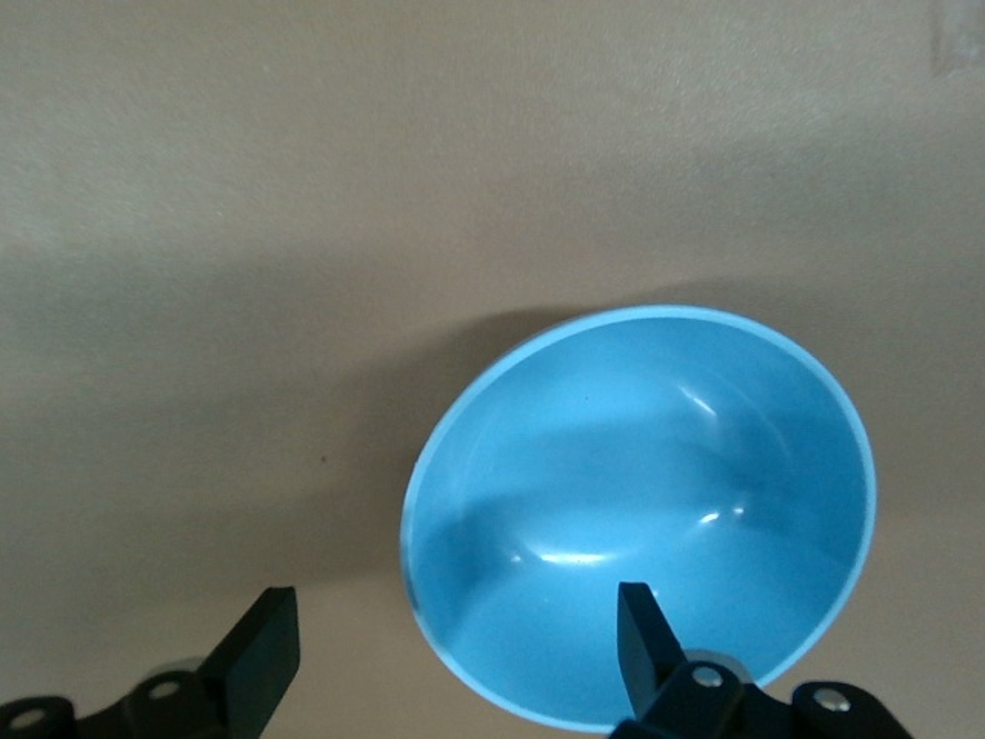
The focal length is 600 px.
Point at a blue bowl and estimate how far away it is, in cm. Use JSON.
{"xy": [641, 518], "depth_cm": 21.5}
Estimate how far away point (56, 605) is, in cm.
22.1
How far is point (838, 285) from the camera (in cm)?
20.6
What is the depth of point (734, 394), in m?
0.189
